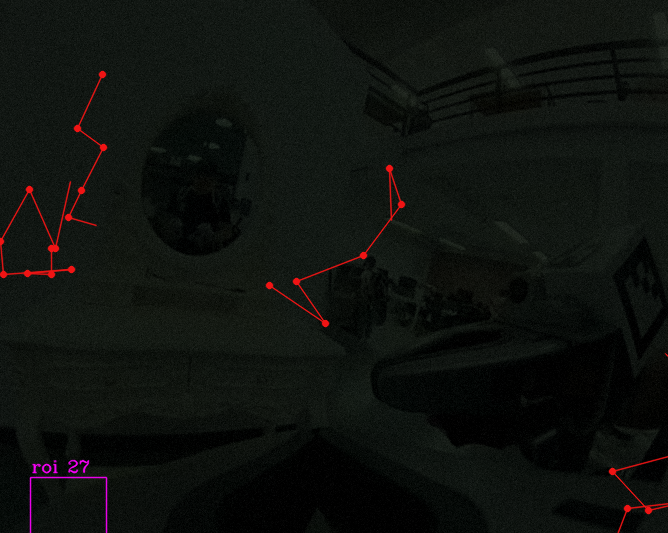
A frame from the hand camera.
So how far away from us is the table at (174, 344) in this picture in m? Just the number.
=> 0.58
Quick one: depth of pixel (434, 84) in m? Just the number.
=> 3.33
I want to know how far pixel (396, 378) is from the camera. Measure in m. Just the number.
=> 0.13
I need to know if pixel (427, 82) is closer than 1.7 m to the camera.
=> no
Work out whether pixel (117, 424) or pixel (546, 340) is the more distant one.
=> pixel (117, 424)
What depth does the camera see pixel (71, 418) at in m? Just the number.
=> 0.42
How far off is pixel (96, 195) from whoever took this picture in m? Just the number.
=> 0.71
